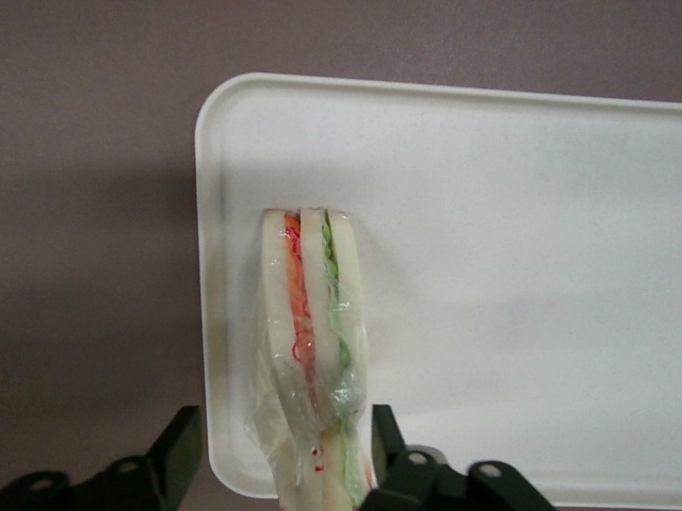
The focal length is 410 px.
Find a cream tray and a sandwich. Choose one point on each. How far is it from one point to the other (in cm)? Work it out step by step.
Cream tray: pixel (512, 267), depth ≈ 25.0 cm
Sandwich: pixel (313, 318), depth ≈ 19.4 cm
Gap in the image plane ≈ 11.8 cm
Depth gap = 25.0 - 19.4 = 5.6 cm
Distance = √(gap in the image plane² + depth gap²) = √(11.8² + 5.6²) = 13.1 cm
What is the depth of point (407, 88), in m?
0.219
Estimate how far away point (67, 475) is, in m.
0.280
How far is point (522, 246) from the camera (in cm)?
24.7
